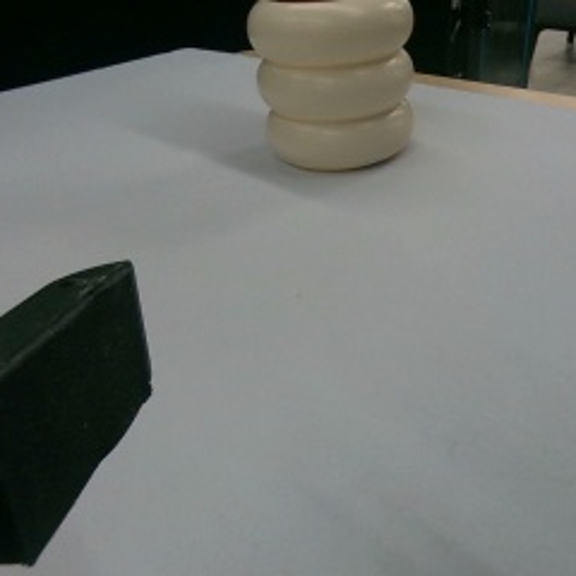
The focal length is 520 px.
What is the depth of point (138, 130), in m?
0.437
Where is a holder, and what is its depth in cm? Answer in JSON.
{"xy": [337, 82], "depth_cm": 31.0}
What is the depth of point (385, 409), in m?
0.180
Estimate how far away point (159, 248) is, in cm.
27.8
